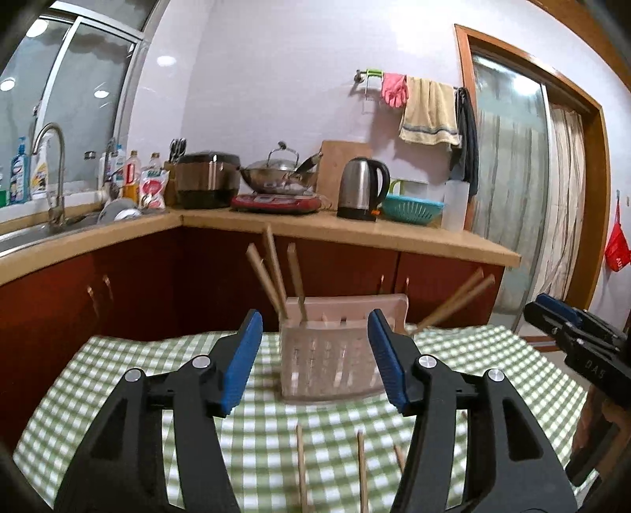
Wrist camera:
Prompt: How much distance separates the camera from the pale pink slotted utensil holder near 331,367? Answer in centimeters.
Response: 28.2 centimetres

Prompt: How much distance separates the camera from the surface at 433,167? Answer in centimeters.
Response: 105.5 centimetres

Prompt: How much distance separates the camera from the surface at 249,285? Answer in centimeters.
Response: 76.0 centimetres

